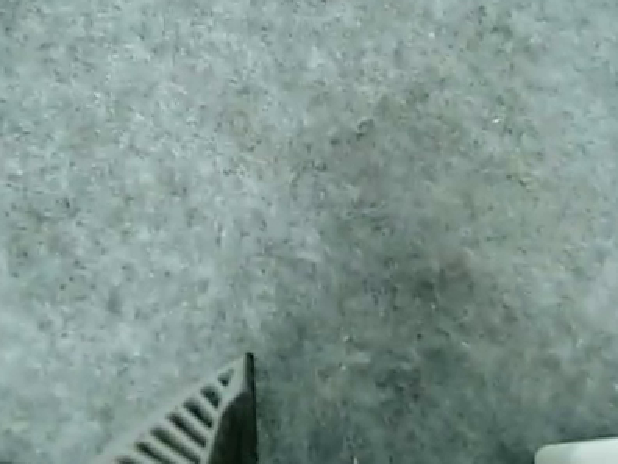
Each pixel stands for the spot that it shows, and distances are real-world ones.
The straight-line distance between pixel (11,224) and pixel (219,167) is 0.048 metres.
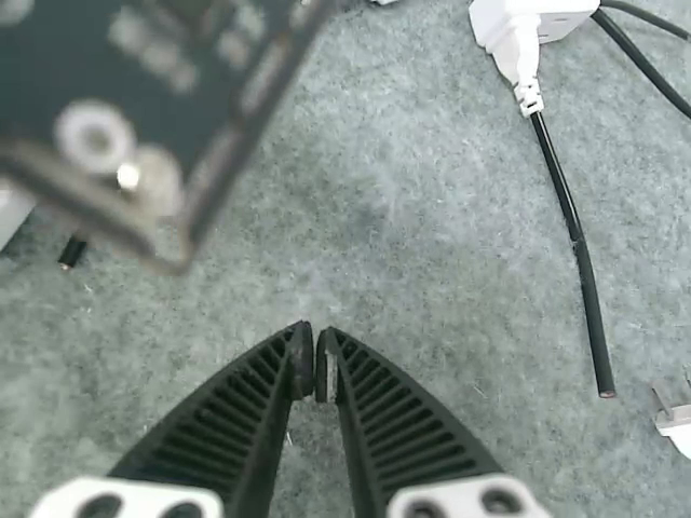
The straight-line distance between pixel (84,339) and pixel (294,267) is 0.065 metres.
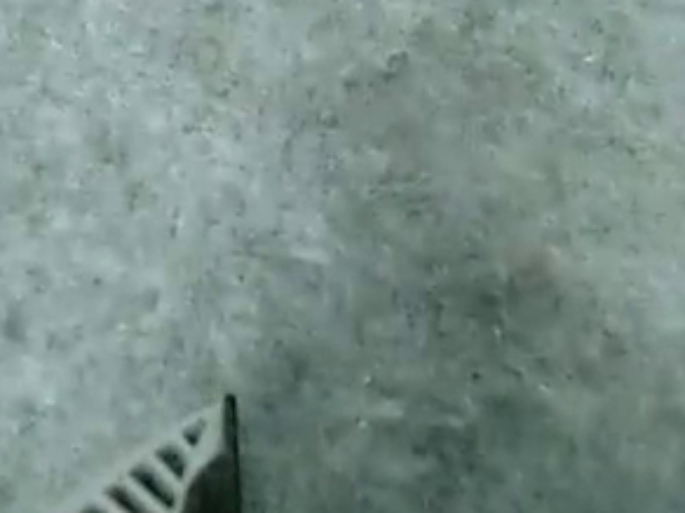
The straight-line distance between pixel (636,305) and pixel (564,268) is 0.014 metres.
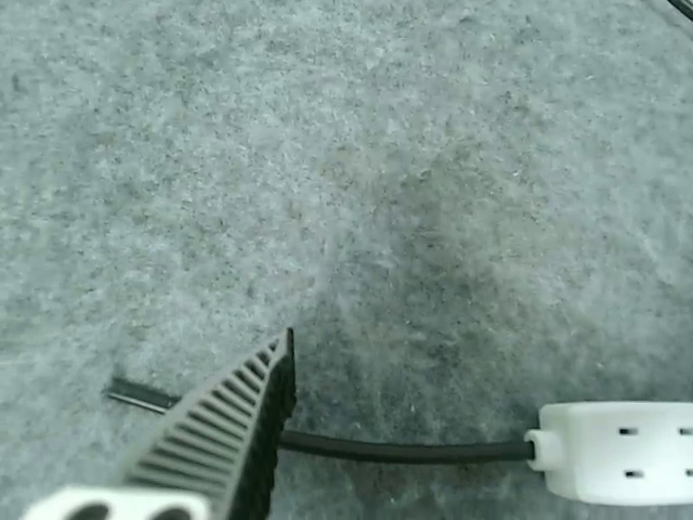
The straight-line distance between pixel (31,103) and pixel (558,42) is 0.212 metres.
